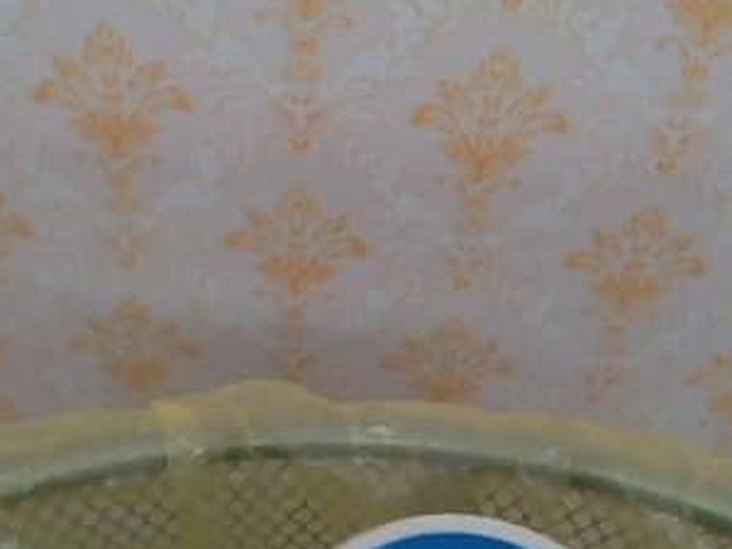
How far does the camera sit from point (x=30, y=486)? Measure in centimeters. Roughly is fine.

Approx. 14 centimeters

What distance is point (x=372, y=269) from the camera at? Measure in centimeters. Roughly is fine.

Approx. 41 centimeters

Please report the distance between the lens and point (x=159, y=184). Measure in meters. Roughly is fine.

Approx. 0.39 meters

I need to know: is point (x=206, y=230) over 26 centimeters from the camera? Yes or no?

Yes

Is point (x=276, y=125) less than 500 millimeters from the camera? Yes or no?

Yes

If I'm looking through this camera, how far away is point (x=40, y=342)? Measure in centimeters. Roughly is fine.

Approx. 44 centimeters

